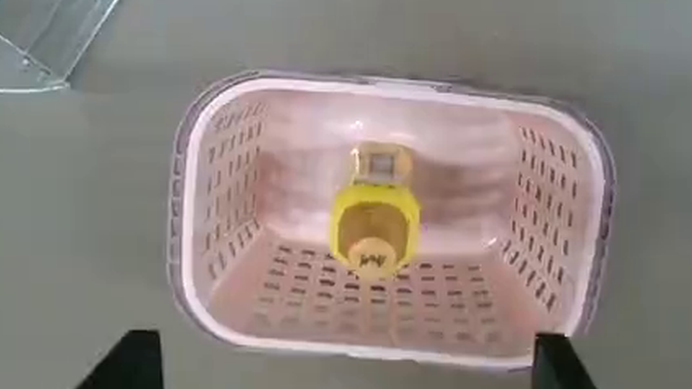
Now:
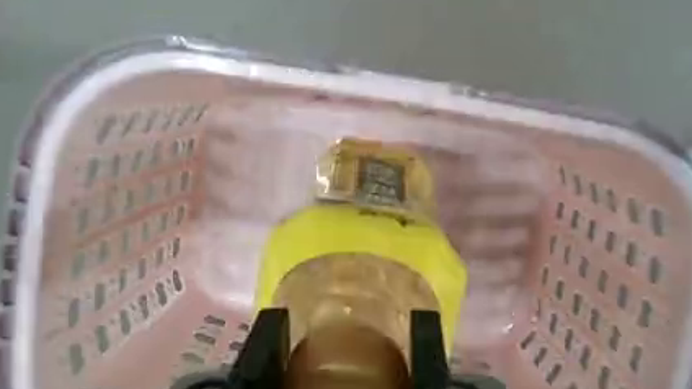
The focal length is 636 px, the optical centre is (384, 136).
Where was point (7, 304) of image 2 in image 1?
[175, 236]
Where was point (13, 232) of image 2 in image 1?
[176, 194]
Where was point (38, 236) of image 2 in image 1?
[192, 194]
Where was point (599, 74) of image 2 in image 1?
[549, 54]
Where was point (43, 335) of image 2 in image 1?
[197, 254]
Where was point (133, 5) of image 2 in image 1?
[207, 30]
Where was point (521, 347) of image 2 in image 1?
[502, 253]
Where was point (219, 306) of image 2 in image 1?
[286, 239]
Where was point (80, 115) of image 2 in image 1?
[210, 120]
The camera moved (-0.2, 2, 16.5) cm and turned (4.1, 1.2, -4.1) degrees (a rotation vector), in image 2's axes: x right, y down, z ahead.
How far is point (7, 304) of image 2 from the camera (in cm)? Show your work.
Match in image 1: (175, 236)
Lens distortion: small
With the camera's turn undone = (175, 236) rotated by (-4.1, -1.2, 4.1) degrees = (149, 268)
Disparity in x = 149 - 7 = 142 px
Pixels from centre = 149 - 384 = -235 px
Depth = (focal length * move right - pixels from centre * move ahead) / disparity = (636 * (-0.2) - (-235) * 16.5) / 142 = (-127.2 - (-3877.5)) / 142 = 3750.3 / 142 = 26.4 cm
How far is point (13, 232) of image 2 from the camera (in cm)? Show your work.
Match in image 1: (176, 194)
Lens distortion: small
With the camera's turn undone = (176, 194) rotated by (-4.1, -1.2, 4.1) degrees = (154, 225)
Disparity in x = 154 - 13 = 141 px
Pixels from centre = 154 - 384 = -230 px
Depth = (focal length * move right - pixels from centre * move ahead) / disparity = (636 * (-0.2) - (-230) * 16.5) / 141 = (-127.2 - (-3795)) / 141 = 3667.8 / 141 = 26.0 cm
